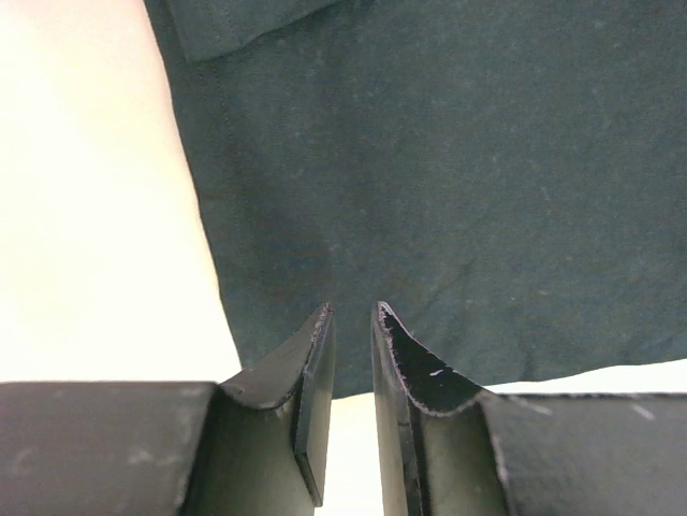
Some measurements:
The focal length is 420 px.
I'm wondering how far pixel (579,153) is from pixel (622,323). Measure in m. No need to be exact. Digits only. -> 0.08
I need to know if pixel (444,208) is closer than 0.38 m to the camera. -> Yep
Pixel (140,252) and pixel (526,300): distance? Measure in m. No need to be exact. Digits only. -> 0.19
